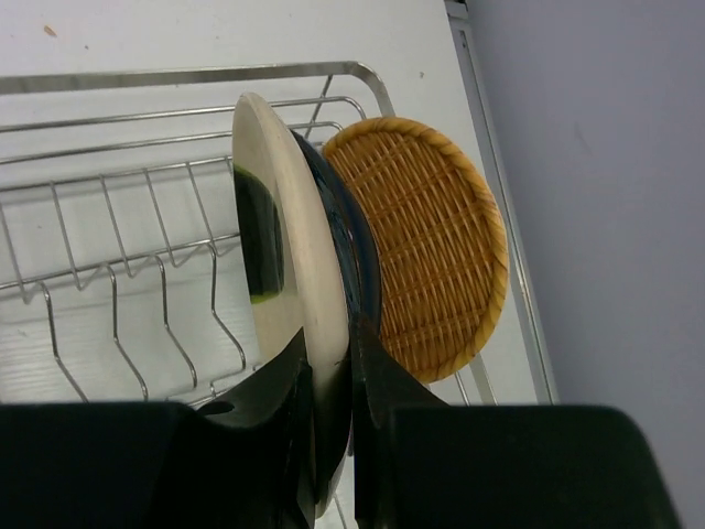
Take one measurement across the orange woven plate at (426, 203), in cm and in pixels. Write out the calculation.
Physical span ~ 15.3 cm
Edge pixels: (391, 118), (467, 361)
Apparent span = sqrt((467 - 391)**2 + (361 - 118)**2) = 255 px
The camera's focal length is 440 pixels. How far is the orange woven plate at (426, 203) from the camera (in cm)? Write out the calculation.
Distance from the camera = focal length * physical span / apparent span = 440 * 15.3 / 255 = 26.4 cm
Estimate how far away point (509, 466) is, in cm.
3.1
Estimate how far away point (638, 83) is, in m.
0.391
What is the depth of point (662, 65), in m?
0.373
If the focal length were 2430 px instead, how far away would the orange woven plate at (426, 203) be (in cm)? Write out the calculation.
Distance from the camera = focal length * physical span / apparent span = 2430 * 15.3 / 255 = 145.8 cm
